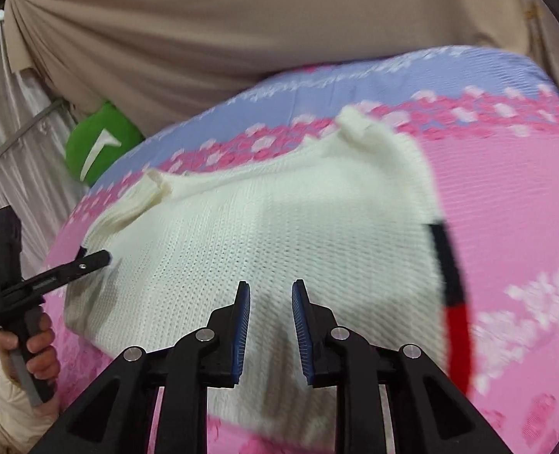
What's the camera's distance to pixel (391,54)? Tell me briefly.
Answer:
The depth is 37.3 cm.
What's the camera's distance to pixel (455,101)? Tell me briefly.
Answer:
The depth is 23.5 cm.
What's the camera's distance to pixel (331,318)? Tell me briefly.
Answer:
The depth is 8.9 cm.
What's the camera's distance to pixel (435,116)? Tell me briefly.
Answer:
The depth is 23.5 cm.
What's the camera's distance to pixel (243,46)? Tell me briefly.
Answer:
The depth is 42.2 cm.
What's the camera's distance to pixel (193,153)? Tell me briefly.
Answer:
The depth is 42.6 cm.
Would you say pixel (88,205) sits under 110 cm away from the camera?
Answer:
Yes
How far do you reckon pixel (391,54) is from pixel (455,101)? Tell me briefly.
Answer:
Somewhere around 23.8 cm.
